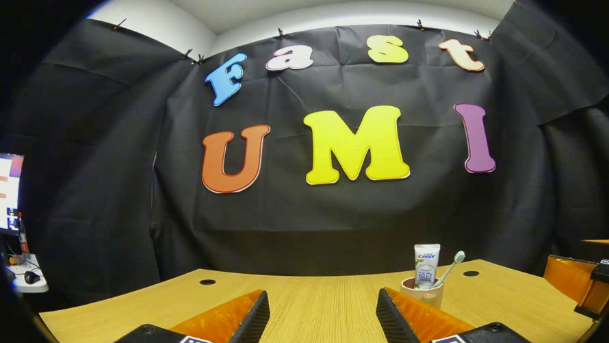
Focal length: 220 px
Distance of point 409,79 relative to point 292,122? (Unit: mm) 413 mm
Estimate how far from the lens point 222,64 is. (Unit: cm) 73.4 cm
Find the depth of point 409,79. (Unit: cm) 60.2 cm
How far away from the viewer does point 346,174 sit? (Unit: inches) 22.4 in
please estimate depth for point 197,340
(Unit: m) 0.058 m
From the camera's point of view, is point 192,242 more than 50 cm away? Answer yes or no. yes
